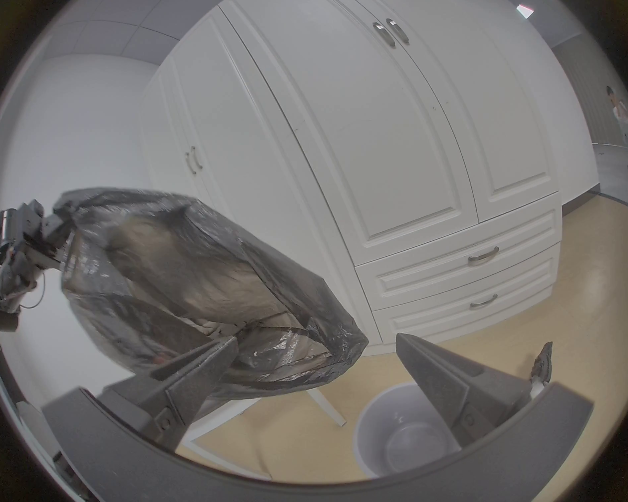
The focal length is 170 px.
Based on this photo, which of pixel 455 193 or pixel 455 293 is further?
pixel 455 293

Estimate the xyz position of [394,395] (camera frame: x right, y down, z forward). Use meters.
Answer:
(0.188, 0.334, 0.303)

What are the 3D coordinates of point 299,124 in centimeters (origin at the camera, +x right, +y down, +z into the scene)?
(-4.1, -35.7, 41.7)

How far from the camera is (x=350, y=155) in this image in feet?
1.37

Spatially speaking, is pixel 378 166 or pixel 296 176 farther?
pixel 296 176

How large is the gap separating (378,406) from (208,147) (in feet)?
3.10

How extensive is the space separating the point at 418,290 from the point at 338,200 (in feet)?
1.23

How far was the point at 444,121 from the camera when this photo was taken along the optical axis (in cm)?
31.0

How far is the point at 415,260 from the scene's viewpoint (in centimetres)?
46.4

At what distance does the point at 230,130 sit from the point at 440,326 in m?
1.02

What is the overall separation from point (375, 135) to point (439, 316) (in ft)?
2.02

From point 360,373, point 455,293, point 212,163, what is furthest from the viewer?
point 360,373

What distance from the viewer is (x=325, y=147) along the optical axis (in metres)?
0.42

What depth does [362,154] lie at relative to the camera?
1.341ft

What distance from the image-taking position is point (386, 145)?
1.254 ft

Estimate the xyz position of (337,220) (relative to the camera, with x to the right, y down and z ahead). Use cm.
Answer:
(6.9, -8.7, 49.2)

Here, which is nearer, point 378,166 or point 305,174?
point 378,166

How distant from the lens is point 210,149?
1.699 feet

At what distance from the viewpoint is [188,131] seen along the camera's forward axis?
1.683 feet

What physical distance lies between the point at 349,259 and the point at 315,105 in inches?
18.04

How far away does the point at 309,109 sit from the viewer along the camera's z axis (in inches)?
15.55

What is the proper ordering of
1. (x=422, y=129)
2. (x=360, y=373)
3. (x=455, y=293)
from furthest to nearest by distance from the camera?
(x=360, y=373)
(x=455, y=293)
(x=422, y=129)

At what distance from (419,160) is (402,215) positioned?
155mm
